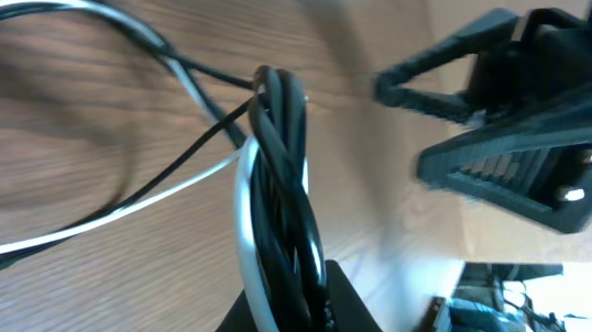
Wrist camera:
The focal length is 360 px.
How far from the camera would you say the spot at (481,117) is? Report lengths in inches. 8.3 in or so.
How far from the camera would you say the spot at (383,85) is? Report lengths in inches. 7.6 in or so.
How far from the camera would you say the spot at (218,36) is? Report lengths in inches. 11.5 in or so.
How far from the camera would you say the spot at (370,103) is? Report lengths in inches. 21.5 in or so.
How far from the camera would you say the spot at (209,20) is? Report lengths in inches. 11.2 in or so.
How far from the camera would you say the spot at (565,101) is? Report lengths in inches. 4.9 in or so.
